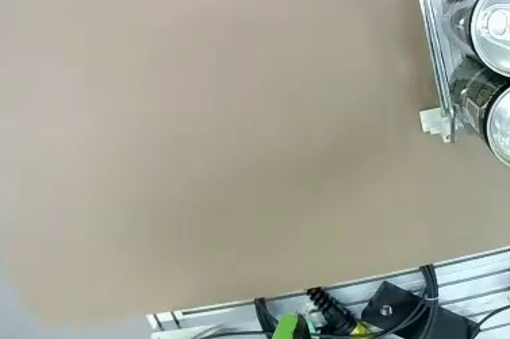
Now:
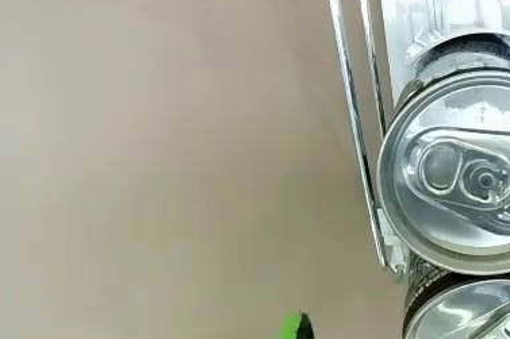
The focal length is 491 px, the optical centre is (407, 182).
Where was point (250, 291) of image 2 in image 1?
[329, 191]
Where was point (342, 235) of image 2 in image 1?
[399, 133]
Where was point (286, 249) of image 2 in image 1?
[357, 150]
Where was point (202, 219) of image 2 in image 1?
[292, 137]
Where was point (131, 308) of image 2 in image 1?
[222, 231]
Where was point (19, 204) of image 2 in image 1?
[115, 159]
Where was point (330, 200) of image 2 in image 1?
[390, 108]
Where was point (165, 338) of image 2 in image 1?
[251, 253]
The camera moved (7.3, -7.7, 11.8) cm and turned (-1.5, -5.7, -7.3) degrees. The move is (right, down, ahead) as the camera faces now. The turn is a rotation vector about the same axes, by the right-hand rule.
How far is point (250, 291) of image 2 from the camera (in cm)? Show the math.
In image 1: (329, 191)
Lens distortion: too large to triangulate
Estimated depth ≈ 29.1 cm
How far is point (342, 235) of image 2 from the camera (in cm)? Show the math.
In image 1: (399, 133)
Lens distortion: small
Corrected for the turn = (399, 133) rotated by (1.5, 5.7, 7.3) degrees = (455, 122)
Parallax in x = 455 - 342 = 113 px
Pixels from centre = 455 - 407 = 48 px
Depth = (focal length * move right - pixels from centre * move ahead) / parallax = (491 * 7.3 - 48 * 11.8) / 113 = (3584.3 - 566.4) / 113 = 3017.9 / 113 = 26.7 cm
